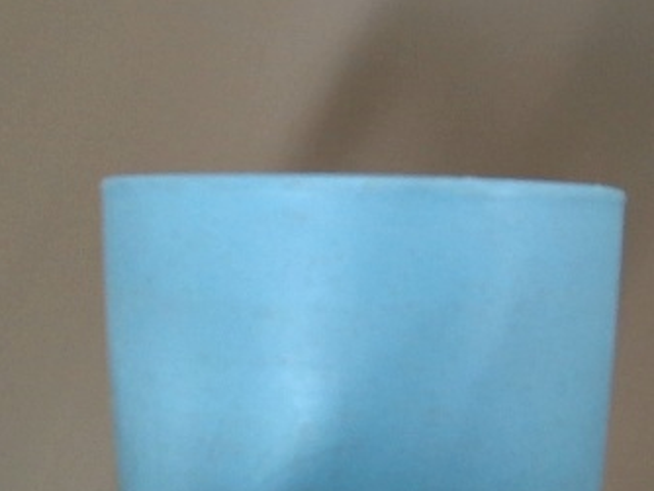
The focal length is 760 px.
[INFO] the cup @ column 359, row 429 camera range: 0.116 metres
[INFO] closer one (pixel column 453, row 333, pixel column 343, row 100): pixel column 453, row 333
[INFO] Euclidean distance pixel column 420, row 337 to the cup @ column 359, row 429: 0.020 metres
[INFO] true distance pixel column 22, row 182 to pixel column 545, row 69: 0.363 metres
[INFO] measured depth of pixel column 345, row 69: 0.521 metres
